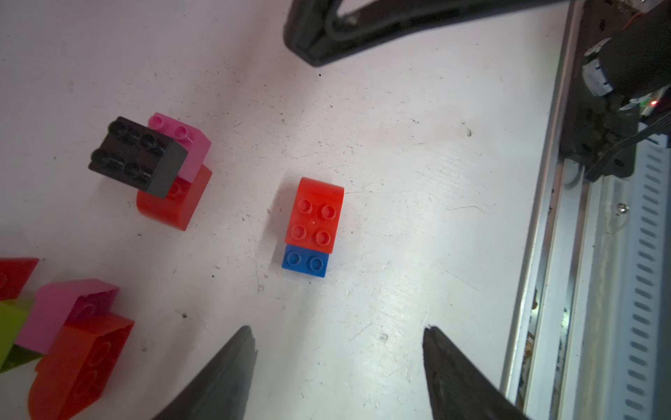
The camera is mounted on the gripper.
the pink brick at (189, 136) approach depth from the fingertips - 9 cm.
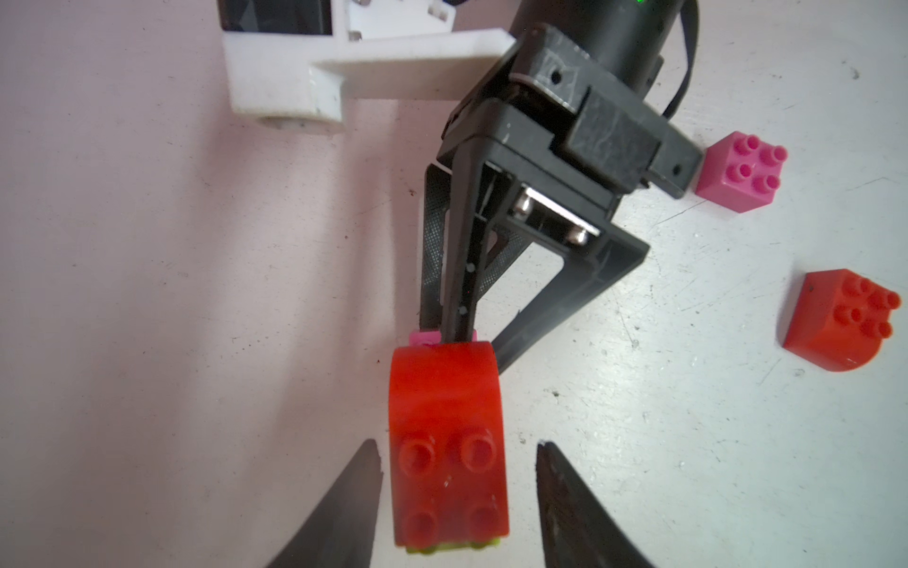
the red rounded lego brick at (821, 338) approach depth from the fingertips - 8 cm.
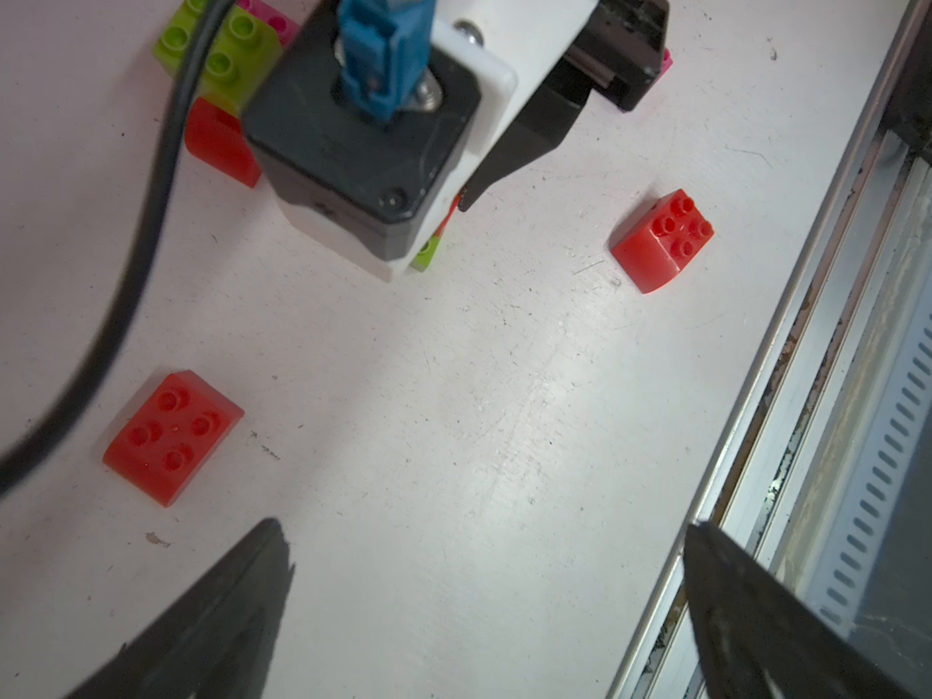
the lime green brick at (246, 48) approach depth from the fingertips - 12 cm.
